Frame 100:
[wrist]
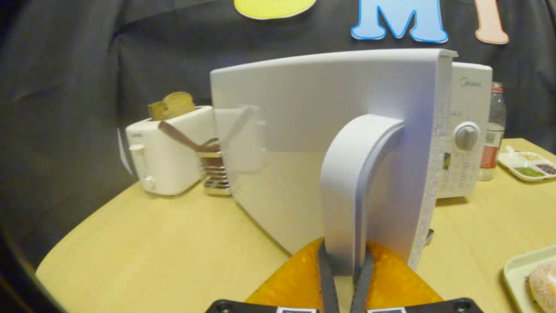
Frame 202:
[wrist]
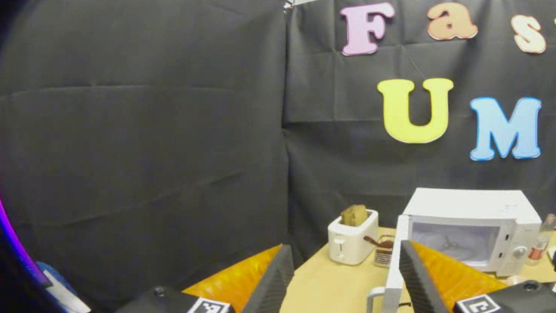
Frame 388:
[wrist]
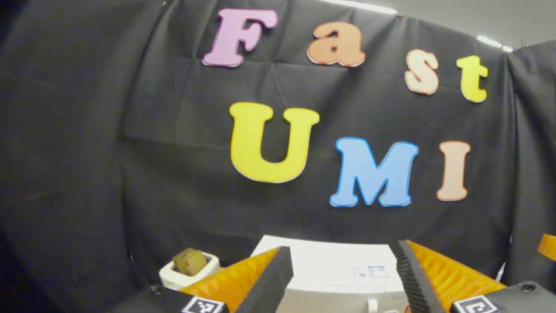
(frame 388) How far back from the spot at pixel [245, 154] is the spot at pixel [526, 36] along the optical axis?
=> 0.512m.
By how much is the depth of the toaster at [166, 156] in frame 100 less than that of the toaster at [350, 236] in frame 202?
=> 0.284m.
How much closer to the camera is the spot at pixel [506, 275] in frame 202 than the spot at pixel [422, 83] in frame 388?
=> 0.510m.
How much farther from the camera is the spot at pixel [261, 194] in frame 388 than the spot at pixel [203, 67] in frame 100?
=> 0.187m.
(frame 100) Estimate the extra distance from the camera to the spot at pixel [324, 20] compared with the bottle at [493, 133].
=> 0.352m.
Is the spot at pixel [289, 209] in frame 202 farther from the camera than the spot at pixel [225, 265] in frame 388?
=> Yep.
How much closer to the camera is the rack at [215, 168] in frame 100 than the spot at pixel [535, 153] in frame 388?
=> 0.190m.
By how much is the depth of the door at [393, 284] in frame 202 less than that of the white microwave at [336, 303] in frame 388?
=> 0.123m.
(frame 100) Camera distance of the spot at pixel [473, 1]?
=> 0.512m.
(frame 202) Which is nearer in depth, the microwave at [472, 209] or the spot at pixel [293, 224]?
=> The microwave at [472, 209].
